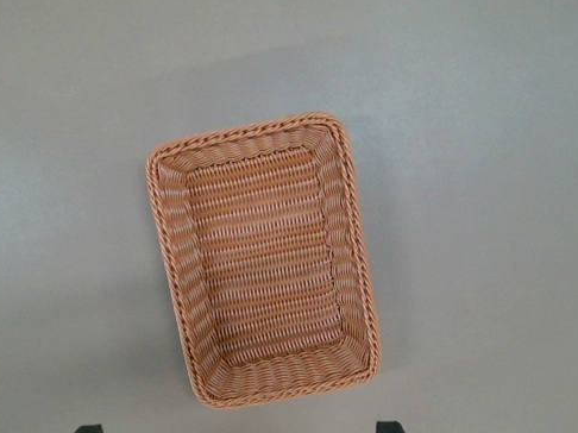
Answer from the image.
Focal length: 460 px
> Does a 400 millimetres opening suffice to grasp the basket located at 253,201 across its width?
Yes
